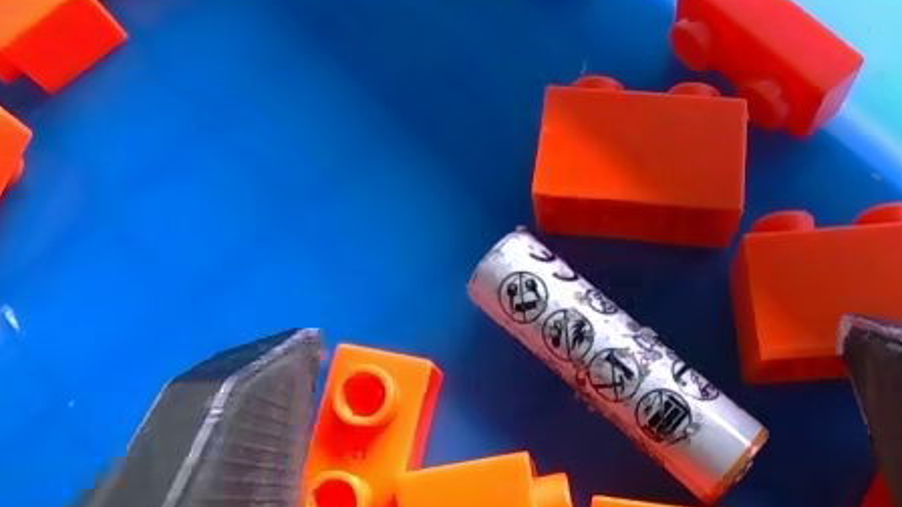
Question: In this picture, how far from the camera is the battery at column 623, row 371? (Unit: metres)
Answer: About 0.11 m.

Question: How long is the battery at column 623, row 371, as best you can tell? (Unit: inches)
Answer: My estimate is 2 in.

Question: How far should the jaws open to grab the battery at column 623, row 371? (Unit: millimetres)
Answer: About 14 mm.

